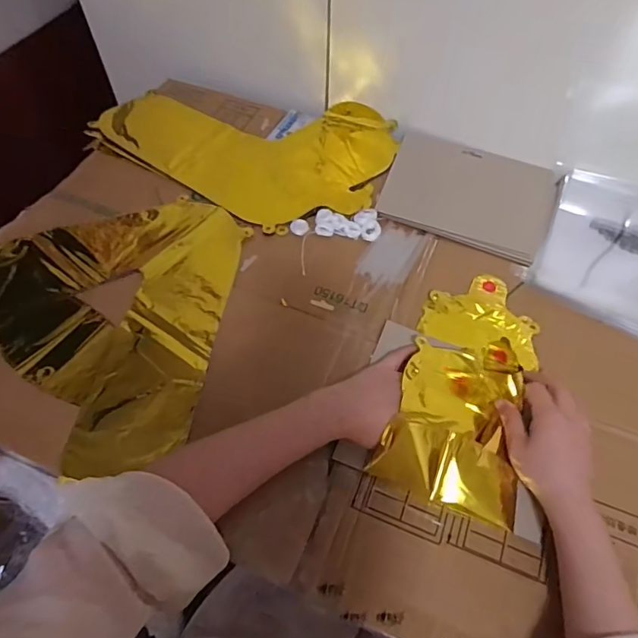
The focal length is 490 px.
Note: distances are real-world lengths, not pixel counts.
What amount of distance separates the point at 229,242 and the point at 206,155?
0.16m

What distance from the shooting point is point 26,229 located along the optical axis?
1.967 ft

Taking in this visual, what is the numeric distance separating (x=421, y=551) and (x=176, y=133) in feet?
2.00

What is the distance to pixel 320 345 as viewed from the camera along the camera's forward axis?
0.52 metres

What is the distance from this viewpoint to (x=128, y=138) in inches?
27.79

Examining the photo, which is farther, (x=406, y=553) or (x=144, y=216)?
(x=144, y=216)

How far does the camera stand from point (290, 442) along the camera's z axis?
1.431 feet

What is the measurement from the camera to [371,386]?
1.537 feet

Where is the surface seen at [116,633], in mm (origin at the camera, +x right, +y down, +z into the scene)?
(-130, 203, 317)

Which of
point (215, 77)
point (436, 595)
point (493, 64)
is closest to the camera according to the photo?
point (436, 595)

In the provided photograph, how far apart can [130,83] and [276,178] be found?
43.9cm

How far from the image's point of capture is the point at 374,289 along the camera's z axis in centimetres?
56.1

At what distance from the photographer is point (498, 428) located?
0.47 m

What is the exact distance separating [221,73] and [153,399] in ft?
1.84

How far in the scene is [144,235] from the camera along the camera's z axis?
0.60m

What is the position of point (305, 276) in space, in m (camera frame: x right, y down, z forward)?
(-0.015, -0.049, 0.568)

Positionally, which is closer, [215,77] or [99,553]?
[99,553]

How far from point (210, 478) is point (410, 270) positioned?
31.8cm

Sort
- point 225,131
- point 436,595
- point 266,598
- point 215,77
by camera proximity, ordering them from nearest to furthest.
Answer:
point 436,595 < point 266,598 < point 225,131 < point 215,77

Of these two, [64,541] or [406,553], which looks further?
[406,553]

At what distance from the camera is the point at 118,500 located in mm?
364

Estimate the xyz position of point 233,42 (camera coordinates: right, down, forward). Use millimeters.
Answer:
(-130, -422, 752)

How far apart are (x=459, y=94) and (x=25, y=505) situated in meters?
0.94
